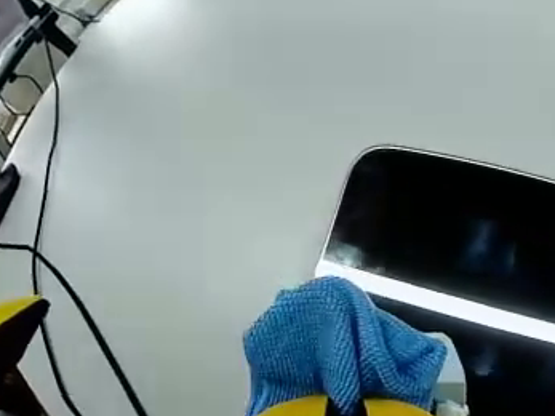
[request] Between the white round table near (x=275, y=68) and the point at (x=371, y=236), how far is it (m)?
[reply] Looks like 0.145 m.
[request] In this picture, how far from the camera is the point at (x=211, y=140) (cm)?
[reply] 21.3 cm.
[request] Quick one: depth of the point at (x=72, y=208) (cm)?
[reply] Its depth is about 25.2 cm.
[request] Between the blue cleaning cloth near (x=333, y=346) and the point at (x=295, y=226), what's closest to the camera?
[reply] The blue cleaning cloth near (x=333, y=346) is nearer the lens.
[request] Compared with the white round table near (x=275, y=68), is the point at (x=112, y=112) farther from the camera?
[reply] Yes
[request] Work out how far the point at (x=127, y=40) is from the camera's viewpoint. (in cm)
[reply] Its depth is about 37.7 cm.
